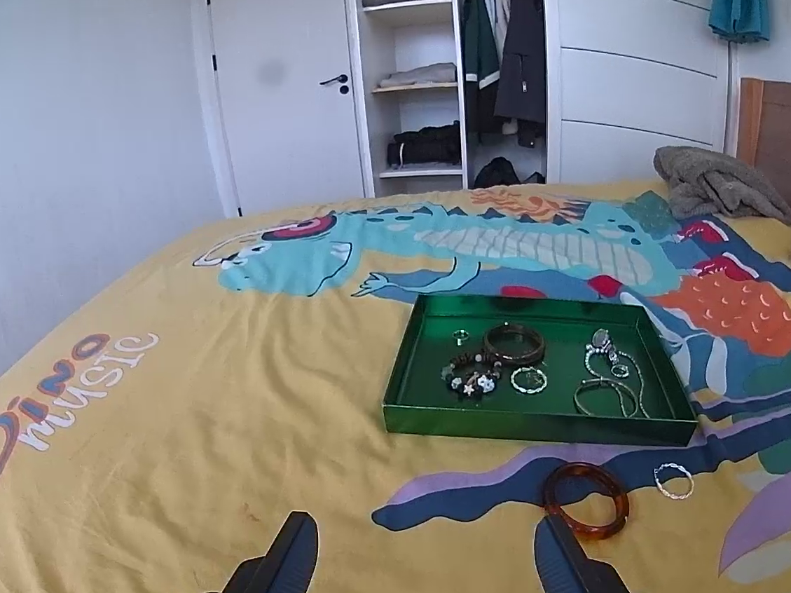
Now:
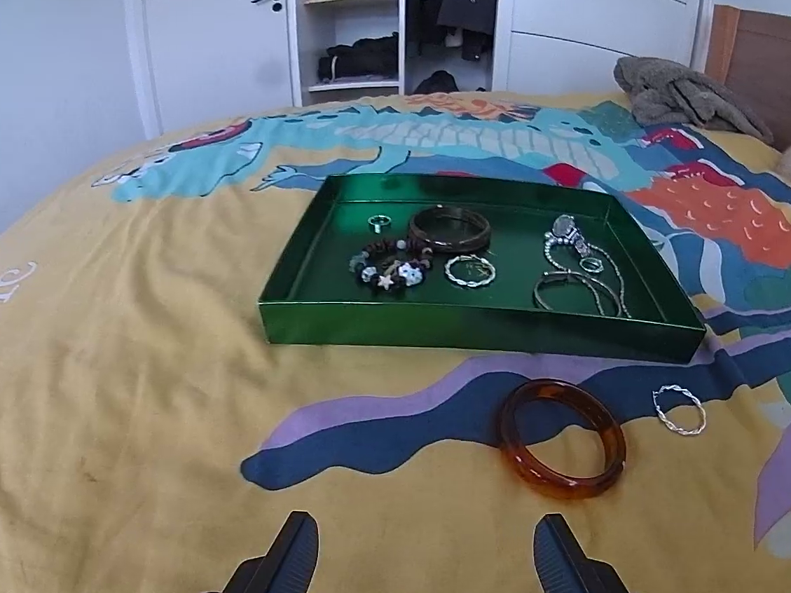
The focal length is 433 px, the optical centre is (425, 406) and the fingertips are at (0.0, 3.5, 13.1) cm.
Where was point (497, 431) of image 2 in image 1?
[542, 496]
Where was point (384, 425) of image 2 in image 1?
[469, 492]
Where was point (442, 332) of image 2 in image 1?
[509, 429]
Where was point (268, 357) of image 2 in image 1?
[387, 442]
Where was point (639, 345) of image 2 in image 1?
[649, 435]
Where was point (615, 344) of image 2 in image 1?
[631, 434]
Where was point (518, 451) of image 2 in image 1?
[555, 509]
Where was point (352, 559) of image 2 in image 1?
[447, 572]
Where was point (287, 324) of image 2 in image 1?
[400, 419]
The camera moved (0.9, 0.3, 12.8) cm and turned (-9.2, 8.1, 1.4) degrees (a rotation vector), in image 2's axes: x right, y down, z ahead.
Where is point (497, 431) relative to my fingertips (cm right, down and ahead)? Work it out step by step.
In image 1: (542, 496)
Lens distortion: too large to triangulate
Estimated depth ≈ 22.4 cm
Right of the camera = (x - centre x) × depth / focal length = (497 - 425) × 22.4 / 433 = 3.7 cm
Down from the camera = (y - centre y) × depth / focal length = (431 - 406) × 22.4 / 433 = 1.3 cm
From the fingertips = (right, down, depth) - fingertips = (3.7, 1.3, 22.4) - (0.0, 3.5, 13.1) = (3.7, -2.2, 9.3) cm
Would the fingertips close on that exact spot? no
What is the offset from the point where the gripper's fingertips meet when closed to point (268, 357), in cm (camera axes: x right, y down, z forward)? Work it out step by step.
In image 1: (387, 442)
Lens distortion: too large to triangulate
Estimated depth ≈ 26.6 cm
Right of the camera ≈ -10.2 cm
Down from the camera ≈ -3.1 cm
From the fingertips = (right, down, depth) - fingertips = (-10.2, -3.1, 26.6) - (0.0, 3.5, 13.1) = (-10.2, -6.6, 13.5) cm
Would the fingertips close on that exact spot? no
